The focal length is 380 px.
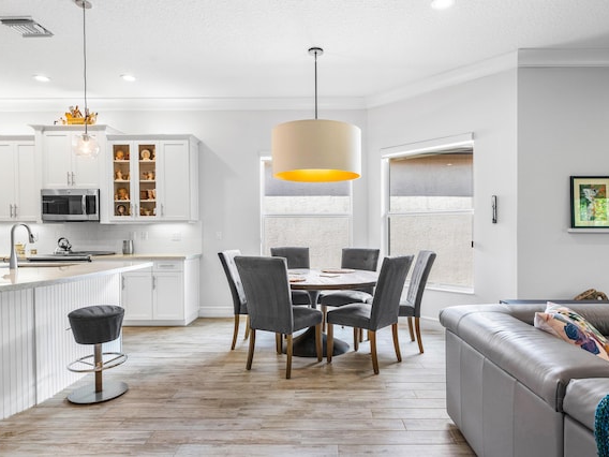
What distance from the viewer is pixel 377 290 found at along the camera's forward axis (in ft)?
10.0

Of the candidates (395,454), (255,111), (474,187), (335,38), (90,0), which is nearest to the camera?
(395,454)

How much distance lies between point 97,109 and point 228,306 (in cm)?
321

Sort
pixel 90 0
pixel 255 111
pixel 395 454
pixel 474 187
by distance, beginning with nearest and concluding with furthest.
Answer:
pixel 395 454
pixel 90 0
pixel 474 187
pixel 255 111

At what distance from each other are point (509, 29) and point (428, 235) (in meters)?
2.31

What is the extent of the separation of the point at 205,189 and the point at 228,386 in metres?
3.01

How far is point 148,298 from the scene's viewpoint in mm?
4687

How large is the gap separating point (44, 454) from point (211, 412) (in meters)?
0.90

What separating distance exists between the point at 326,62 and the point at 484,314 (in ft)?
10.0

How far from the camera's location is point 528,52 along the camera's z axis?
3.75m

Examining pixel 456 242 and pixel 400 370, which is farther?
pixel 456 242

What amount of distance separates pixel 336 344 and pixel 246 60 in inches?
119

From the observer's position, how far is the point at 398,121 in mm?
4801

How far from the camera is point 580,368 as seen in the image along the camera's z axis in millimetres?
1246

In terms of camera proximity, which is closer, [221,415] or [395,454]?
[395,454]

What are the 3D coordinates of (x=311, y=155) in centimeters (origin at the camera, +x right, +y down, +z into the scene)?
(6, -58, 301)

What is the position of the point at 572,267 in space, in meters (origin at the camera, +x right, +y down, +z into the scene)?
(2.69, 0.39, 3.79)

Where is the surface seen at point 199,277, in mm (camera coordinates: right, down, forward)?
(-1418, 662, 5225)

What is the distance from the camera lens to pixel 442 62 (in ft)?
13.2

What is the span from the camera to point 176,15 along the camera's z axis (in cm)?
312

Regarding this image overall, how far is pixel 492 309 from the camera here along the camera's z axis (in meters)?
2.18

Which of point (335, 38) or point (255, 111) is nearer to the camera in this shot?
point (335, 38)

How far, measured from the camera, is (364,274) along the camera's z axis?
3.70 m
